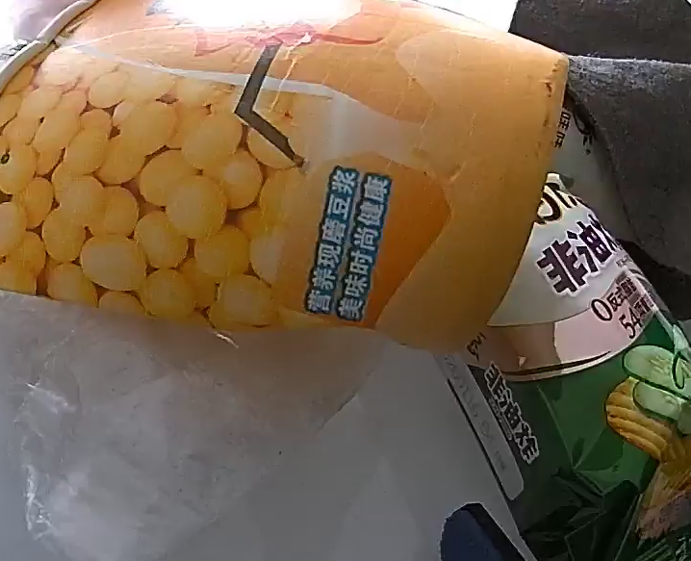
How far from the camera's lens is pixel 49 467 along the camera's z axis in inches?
4.70

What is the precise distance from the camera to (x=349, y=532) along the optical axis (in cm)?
12.5

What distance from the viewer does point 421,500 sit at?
0.441 feet

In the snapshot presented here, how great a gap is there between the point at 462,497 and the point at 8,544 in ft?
0.353

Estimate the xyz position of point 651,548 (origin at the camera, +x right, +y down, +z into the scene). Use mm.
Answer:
(69, 52, 106)

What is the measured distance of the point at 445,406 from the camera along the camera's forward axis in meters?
0.154

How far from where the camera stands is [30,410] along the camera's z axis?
0.419ft

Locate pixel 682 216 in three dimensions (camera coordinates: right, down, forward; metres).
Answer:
(0.106, -0.023, 0.163)

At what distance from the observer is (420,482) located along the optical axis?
13.8 cm

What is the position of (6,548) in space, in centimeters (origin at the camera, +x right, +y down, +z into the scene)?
(-7.2, 5.8, 10.4)

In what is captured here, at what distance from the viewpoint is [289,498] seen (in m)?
0.128

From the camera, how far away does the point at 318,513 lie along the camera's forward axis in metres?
0.127

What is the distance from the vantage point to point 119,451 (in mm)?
126
